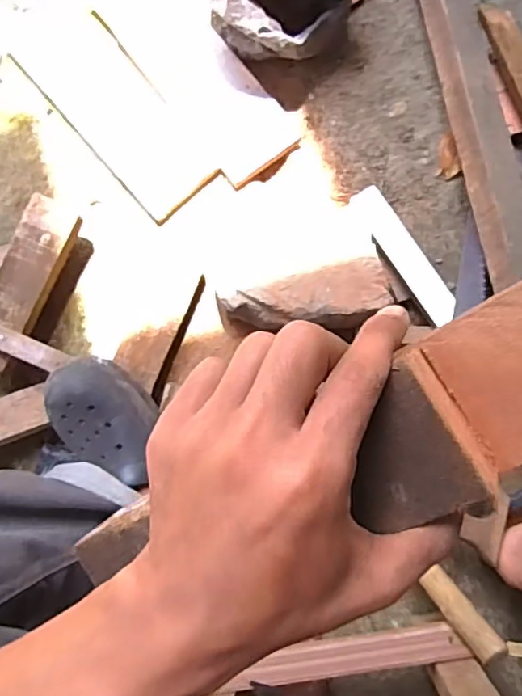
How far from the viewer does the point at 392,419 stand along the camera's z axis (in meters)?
0.22

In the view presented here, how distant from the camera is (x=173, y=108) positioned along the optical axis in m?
0.85

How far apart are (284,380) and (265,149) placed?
26.64 inches

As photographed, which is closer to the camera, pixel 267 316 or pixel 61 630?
pixel 61 630

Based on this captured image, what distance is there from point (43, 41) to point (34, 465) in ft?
1.98

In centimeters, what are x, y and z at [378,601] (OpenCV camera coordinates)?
(4.3, 9.3, 21.7)

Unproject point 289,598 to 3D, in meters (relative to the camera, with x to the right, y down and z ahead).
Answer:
(0.010, 0.086, 0.202)

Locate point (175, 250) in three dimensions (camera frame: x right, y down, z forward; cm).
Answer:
(-11.6, -13.0, 81.8)

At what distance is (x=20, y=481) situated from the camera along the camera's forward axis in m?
0.53

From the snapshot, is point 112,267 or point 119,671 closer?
point 119,671

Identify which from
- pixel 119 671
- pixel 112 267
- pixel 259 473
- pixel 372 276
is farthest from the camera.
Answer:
pixel 112 267

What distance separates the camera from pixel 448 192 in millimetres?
798

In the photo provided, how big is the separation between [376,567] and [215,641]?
6.4 centimetres

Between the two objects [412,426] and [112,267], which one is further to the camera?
[112,267]

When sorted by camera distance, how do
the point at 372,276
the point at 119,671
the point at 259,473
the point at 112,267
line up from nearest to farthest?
the point at 259,473 → the point at 119,671 → the point at 372,276 → the point at 112,267

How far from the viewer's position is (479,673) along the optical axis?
0.56 meters

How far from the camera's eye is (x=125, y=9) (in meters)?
0.89

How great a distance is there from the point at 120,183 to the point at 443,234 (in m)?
0.43

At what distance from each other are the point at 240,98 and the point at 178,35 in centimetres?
13.7

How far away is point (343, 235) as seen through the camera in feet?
2.52

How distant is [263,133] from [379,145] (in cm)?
15.7

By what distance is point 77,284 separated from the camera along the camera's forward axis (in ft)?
2.68

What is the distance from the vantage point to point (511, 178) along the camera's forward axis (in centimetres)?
73.8
